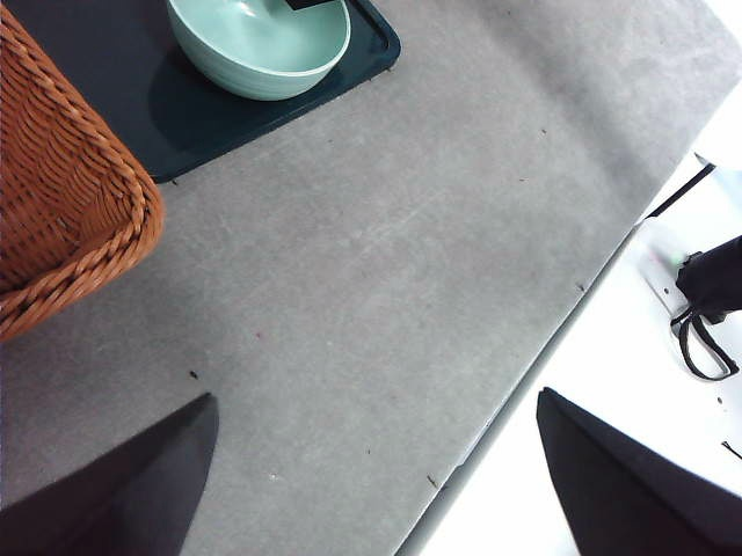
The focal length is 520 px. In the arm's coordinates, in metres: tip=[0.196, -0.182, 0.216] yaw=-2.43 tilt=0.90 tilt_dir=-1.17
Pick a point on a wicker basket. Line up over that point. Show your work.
Wicker basket: at (81, 205)
Spot straight below the gripper: (252, 492)
Offset right in the image: about -0.108 m
Offset up in the image: about 0.133 m
Image right, in the arm's axes = (cos(yaw), sin(yaw)) = (cos(-2.43), sin(-2.43)) = (-0.757, -0.653)
Image up, in the arm's axes = (-sin(yaw), cos(yaw)) = (0.653, -0.757)
Move = offset right * image right + offset up * image up = -0.108 * (-0.757, -0.653) + 0.133 * (0.653, -0.757) = (0.169, -0.030) m
New position = tip + move = (0.196, -0.182) + (0.169, -0.030) = (0.365, -0.212) m
Distance to move = sqrt(0.169^2 + (-0.030)^2) = 0.172 m
Lined up before moving (within 0.02 m)? 0.172 >= 0.02, so no
